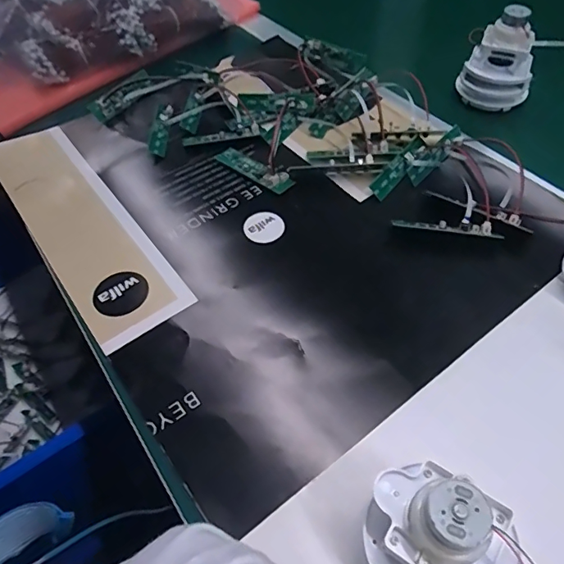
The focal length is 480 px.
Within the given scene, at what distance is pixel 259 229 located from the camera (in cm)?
40.1

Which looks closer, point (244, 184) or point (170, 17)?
point (244, 184)

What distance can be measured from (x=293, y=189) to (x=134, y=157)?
0.171m

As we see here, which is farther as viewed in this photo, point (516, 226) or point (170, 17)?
point (170, 17)

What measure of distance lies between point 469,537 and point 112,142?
47.9cm

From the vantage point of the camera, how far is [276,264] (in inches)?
14.76

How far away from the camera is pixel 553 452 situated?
0.917 feet

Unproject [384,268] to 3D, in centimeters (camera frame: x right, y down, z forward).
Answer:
(8.0, -1.1, 37.0)

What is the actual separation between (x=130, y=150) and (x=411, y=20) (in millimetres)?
907

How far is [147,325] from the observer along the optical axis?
1.142 feet

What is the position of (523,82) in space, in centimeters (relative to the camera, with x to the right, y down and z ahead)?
(23.6, -19.6, 46.6)

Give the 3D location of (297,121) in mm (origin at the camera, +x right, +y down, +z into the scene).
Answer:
(16, -165, 489)

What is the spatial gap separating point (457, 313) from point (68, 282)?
0.291m

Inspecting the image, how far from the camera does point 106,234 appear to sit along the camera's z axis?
0.398 metres

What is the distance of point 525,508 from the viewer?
26.5 centimetres

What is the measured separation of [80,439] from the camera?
486 millimetres

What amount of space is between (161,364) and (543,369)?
25.3 centimetres

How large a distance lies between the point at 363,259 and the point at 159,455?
0.674ft

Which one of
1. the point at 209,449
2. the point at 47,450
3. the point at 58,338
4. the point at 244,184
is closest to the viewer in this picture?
the point at 209,449

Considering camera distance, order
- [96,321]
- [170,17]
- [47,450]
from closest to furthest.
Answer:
[96,321] < [47,450] < [170,17]

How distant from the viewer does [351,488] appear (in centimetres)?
26.7

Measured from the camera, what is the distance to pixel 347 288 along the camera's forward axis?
1.167 ft

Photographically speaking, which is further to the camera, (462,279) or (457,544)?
(462,279)
